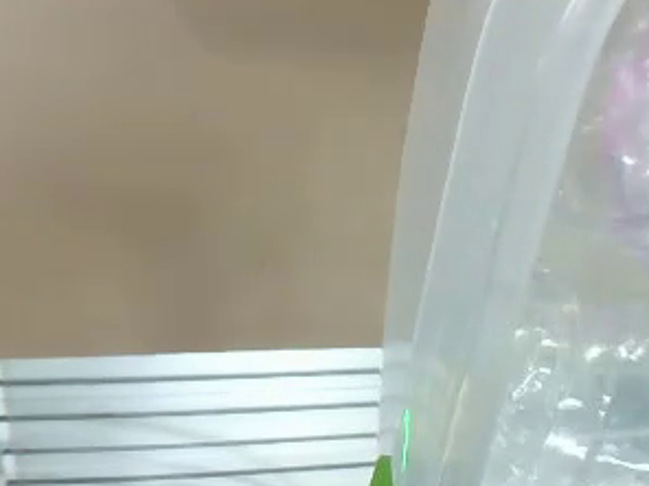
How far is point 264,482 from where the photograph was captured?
1.949ft

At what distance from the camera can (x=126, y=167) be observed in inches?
12.53

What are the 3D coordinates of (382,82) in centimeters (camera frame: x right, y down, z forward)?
(2.4, -6.7, 32.6)

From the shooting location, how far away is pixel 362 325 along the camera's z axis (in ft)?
1.234

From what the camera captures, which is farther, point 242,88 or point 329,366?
point 329,366

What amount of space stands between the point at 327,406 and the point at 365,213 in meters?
0.261

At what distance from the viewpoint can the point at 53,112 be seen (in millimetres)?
302

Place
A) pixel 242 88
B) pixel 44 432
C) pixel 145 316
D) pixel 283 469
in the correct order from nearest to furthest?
pixel 242 88, pixel 145 316, pixel 44 432, pixel 283 469

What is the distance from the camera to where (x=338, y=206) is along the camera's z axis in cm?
34.7

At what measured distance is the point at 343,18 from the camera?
0.311 meters

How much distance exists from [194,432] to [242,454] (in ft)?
0.141

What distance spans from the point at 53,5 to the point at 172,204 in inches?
3.81

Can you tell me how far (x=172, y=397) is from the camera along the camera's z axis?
0.542 meters

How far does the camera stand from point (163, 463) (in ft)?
1.848

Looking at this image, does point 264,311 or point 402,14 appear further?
point 264,311

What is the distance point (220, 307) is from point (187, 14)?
0.432 ft

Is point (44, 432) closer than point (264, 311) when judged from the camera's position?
No

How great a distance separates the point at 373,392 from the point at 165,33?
354mm

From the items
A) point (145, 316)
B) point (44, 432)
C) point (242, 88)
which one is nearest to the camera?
point (242, 88)

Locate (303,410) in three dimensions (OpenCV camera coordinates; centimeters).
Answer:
(-1.6, 12.2, 57.3)

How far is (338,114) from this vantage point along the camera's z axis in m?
0.329

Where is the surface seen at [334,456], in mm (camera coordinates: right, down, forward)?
(7, 164, 598)

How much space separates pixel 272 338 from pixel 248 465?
248mm
